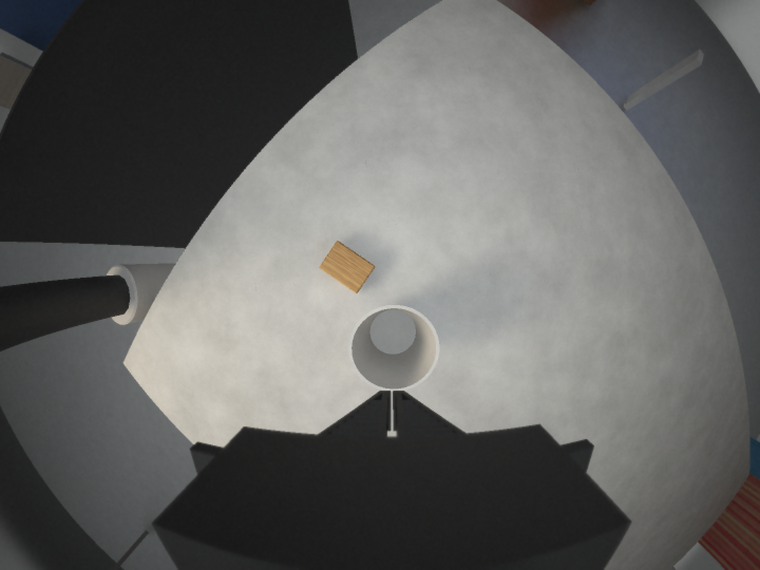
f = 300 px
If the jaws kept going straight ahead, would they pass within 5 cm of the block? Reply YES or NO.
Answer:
NO
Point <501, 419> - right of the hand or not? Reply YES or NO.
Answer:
YES
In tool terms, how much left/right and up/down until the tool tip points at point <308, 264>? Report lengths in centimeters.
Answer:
It needs 9.4 cm to the left and 7.5 cm up.
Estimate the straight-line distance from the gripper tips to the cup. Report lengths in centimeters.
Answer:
Roughly 19.2 cm.
